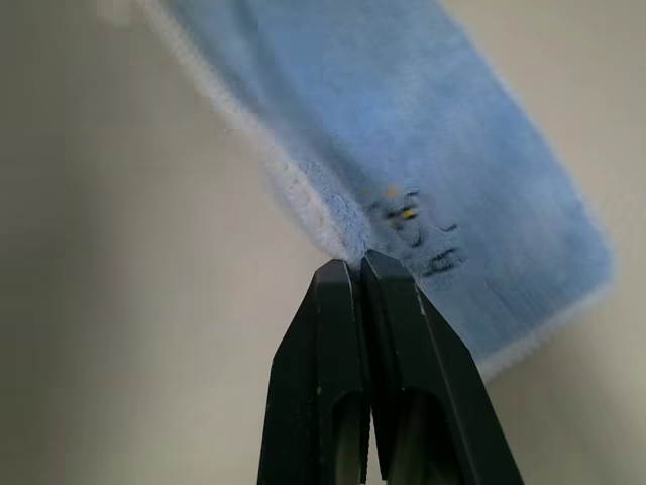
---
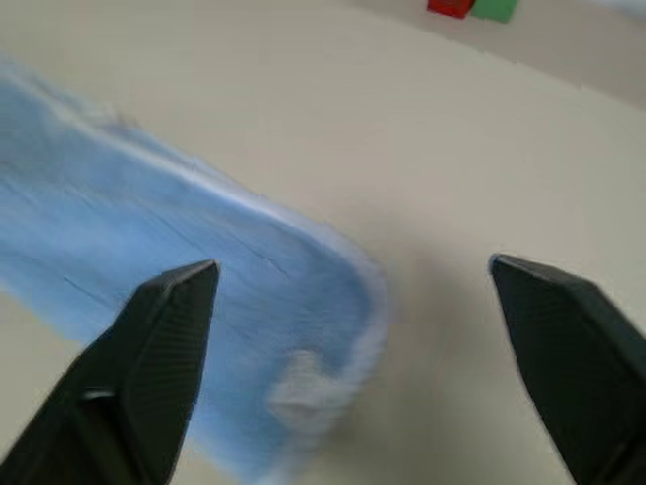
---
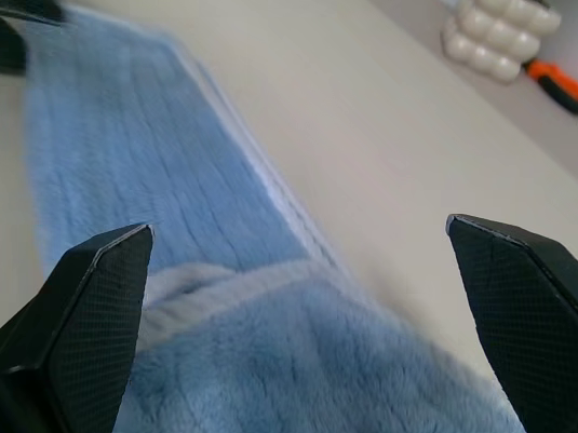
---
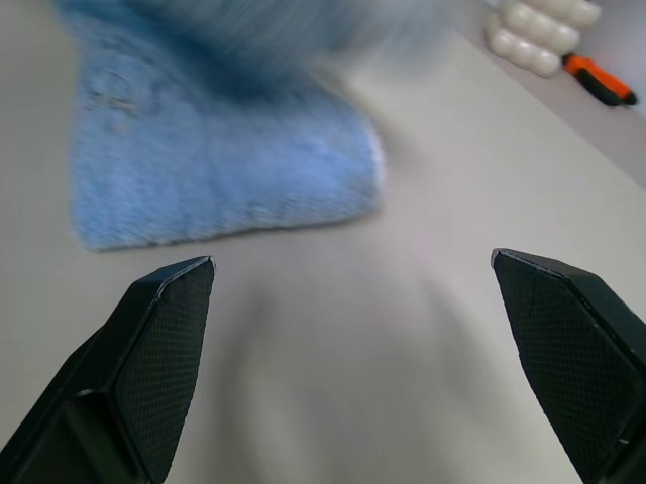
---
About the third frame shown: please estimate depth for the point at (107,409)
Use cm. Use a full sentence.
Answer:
Along the camera's viewing axis, the point at (107,409) is 7.1 cm out.
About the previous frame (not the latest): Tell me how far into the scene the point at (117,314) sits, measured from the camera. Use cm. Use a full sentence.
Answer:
The point at (117,314) lies at roughly 7.8 cm from the camera.
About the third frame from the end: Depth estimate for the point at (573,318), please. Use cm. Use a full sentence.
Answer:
The point at (573,318) sits 6.8 cm from the camera.
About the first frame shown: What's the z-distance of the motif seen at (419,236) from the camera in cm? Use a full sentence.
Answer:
The motif seen at (419,236) sits 17.8 cm from the camera.
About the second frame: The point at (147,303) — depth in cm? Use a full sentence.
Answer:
The camera sees the point at (147,303) at a depth of 6.9 cm.
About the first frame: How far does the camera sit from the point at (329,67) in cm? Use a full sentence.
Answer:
Judging by eye, the point at (329,67) is 19.6 cm from the camera.
